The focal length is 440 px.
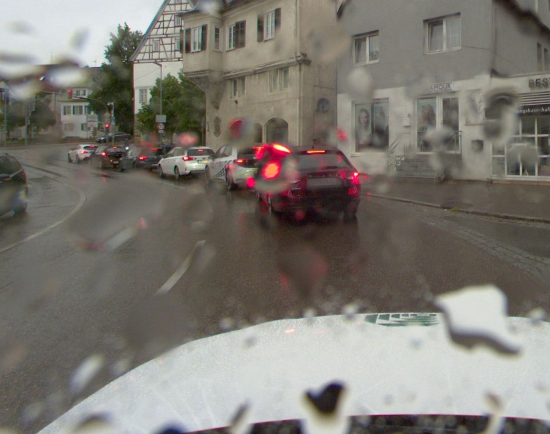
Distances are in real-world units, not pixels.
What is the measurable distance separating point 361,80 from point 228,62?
1067cm

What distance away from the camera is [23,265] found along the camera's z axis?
7384 mm

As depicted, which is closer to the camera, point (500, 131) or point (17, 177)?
point (17, 177)

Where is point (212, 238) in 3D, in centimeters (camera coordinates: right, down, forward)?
(-95, 31, 819)

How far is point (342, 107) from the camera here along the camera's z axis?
19.6 meters

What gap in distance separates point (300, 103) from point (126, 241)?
15.3m

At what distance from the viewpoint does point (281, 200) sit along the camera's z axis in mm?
8500

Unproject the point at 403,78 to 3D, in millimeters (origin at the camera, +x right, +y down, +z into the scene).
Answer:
(5089, -5442, 16750)

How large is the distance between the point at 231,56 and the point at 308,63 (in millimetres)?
6330

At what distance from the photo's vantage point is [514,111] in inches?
499

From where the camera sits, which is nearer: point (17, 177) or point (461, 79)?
point (17, 177)

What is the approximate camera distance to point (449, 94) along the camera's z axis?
602 inches

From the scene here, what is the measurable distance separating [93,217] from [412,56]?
12.0 m

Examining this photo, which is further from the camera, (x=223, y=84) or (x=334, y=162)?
(x=223, y=84)

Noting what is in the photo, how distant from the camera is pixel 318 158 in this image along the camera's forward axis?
8342 mm

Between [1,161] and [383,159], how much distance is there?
12.3m

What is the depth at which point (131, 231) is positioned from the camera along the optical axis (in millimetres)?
9312

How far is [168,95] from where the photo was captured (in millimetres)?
46291

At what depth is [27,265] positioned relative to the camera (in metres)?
7.32

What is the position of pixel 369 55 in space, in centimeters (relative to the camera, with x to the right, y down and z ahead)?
(403, -688, 1830)

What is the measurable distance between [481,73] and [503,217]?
8.18 metres

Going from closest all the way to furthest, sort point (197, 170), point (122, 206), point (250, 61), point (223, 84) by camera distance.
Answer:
point (122, 206)
point (197, 170)
point (250, 61)
point (223, 84)

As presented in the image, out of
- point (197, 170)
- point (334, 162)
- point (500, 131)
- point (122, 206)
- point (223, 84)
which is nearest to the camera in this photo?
point (334, 162)
